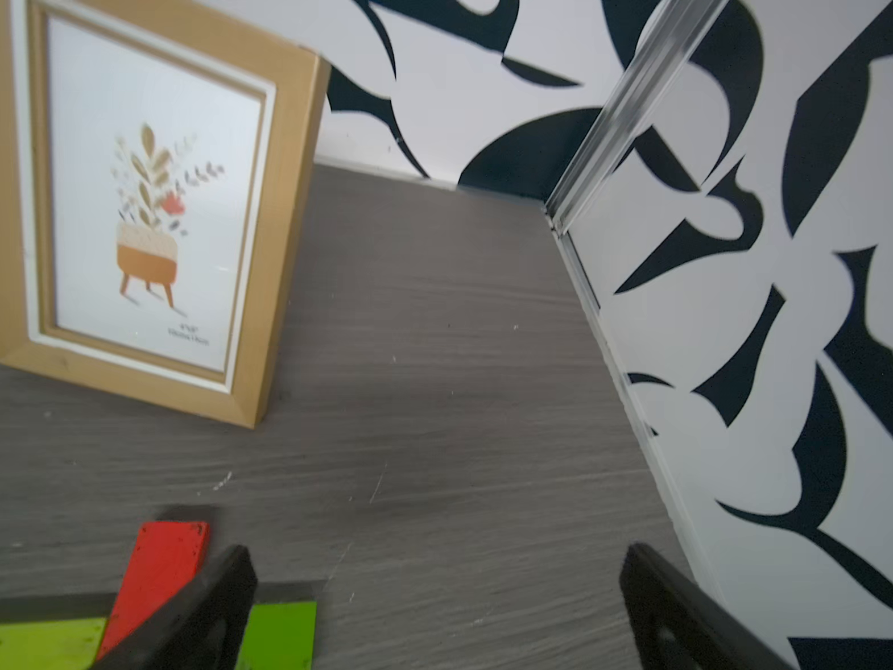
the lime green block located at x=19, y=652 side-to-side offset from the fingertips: Left 0.178m
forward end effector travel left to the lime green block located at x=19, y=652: 0.024m
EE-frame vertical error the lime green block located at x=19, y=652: Down 0.090m
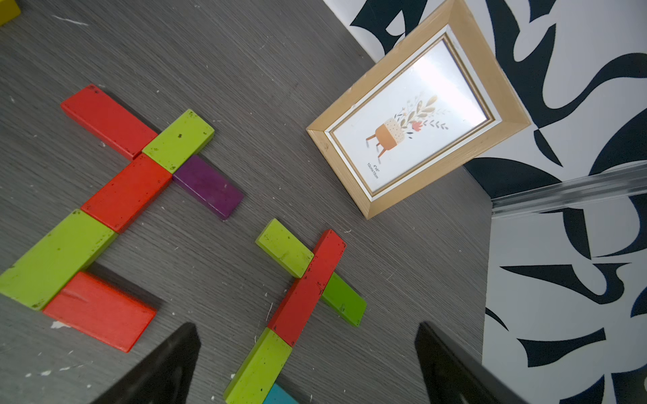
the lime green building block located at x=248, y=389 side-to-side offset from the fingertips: Left 0.054m
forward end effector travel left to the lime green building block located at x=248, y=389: 0.043m
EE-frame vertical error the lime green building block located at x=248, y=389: Down 0.128m
